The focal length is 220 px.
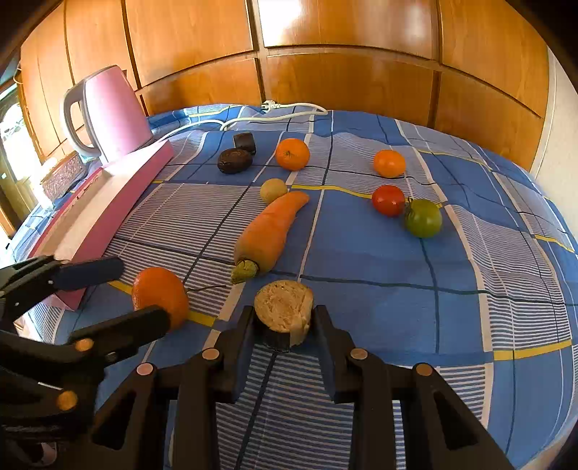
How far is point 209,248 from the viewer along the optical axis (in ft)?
0.555

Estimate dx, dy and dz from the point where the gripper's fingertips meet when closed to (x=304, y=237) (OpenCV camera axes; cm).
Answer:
(1.4, -4.7, 4.0)

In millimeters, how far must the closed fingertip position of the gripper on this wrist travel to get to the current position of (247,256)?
41

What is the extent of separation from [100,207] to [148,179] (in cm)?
9.7

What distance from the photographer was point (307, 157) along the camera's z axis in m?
0.234

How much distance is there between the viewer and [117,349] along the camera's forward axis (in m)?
0.066

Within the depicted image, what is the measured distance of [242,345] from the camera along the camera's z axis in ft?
0.280

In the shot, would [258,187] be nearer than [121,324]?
No

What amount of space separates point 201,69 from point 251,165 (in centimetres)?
39.1

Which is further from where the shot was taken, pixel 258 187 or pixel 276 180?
pixel 258 187

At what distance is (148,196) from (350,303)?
0.867 ft

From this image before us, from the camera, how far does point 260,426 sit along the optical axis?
85mm

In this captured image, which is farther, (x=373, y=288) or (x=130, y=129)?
(x=130, y=129)

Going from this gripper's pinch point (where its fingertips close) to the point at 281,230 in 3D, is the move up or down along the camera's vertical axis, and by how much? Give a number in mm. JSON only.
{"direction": "up", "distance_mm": 51}

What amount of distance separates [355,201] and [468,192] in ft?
0.495

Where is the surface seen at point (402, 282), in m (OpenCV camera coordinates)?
(0.077, 0.020, 0.129)

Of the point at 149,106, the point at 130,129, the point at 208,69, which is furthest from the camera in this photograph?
the point at 149,106

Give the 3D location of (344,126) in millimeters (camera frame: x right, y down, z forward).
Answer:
(103, -214, 327)

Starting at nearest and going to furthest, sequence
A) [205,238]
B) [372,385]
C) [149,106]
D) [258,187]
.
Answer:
[372,385] → [205,238] → [258,187] → [149,106]

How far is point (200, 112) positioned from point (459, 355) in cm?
63.3

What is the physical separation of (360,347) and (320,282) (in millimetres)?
48

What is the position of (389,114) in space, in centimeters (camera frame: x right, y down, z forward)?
(23.6, -30.6, 38.4)

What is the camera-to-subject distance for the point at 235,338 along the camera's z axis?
0.288 feet

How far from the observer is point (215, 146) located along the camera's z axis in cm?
31.4

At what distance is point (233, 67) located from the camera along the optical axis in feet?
1.222

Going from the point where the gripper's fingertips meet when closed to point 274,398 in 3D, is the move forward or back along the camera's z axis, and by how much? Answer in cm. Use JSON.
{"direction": "back", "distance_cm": 3.5}

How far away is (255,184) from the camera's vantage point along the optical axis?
0.232 m
